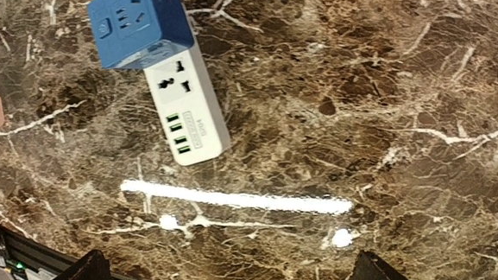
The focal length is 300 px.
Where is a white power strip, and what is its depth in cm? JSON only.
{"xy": [191, 116], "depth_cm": 26.4}
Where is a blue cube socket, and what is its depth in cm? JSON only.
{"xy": [139, 21], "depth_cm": 19.7}
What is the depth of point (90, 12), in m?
0.208
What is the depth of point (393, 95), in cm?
24.5
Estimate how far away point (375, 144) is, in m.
0.255
